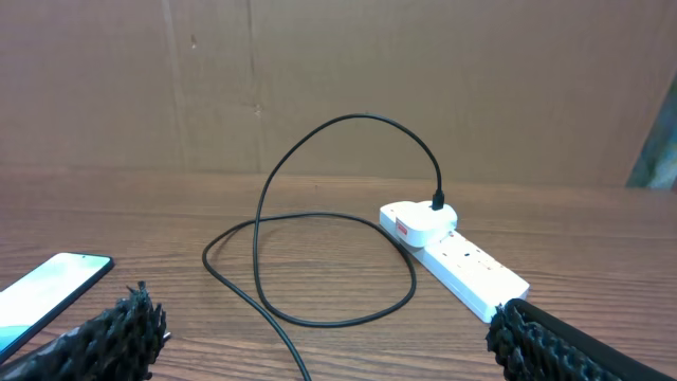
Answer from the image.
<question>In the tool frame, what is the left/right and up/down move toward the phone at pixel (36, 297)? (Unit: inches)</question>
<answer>left 11.7 inches / down 6.6 inches</answer>
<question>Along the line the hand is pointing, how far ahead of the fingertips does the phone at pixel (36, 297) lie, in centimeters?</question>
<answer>18.8 centimeters</answer>
